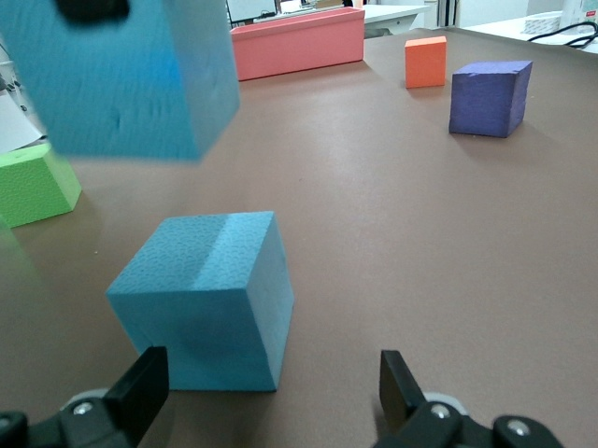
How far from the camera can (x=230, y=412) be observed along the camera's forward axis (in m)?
0.161

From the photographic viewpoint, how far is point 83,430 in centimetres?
9.6

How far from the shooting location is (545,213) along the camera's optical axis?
9.77 inches

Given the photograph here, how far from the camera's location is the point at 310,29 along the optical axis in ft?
2.578

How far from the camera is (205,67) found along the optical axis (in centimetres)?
11.3

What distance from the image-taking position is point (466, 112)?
1.217ft

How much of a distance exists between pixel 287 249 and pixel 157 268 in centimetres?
11.8

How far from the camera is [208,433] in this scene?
15.4 cm

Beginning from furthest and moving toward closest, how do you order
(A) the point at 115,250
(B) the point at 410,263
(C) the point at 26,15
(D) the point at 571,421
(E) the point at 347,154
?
(E) the point at 347,154
(A) the point at 115,250
(B) the point at 410,263
(D) the point at 571,421
(C) the point at 26,15

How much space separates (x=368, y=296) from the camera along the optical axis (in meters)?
0.208

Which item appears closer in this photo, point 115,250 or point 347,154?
point 115,250

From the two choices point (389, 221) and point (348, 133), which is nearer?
point (389, 221)

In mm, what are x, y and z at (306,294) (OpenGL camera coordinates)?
(3, -41, -217)

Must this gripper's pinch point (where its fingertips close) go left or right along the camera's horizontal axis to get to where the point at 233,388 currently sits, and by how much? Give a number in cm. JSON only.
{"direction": "left", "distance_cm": 2.1}

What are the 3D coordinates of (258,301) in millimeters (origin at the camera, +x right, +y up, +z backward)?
(-17, -31, -147)

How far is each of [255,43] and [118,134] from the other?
78.8cm

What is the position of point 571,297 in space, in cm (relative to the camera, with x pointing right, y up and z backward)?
(14.0, -3.7, -18.5)

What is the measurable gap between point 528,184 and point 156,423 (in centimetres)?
29.9

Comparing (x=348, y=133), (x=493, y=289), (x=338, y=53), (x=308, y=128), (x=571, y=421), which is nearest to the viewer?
(x=571, y=421)

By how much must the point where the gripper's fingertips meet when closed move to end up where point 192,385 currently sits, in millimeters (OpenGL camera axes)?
(-41, -16, -6)

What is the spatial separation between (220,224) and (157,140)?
0.236ft

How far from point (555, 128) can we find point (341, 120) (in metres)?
0.240

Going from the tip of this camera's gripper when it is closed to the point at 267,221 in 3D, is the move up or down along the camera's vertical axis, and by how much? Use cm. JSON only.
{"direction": "up", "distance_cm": 6.2}

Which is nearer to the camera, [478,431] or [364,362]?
[478,431]

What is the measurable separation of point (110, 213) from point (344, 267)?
9.88 inches

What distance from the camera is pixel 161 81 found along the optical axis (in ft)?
0.324

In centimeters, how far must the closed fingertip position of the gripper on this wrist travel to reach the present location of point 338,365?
3.1
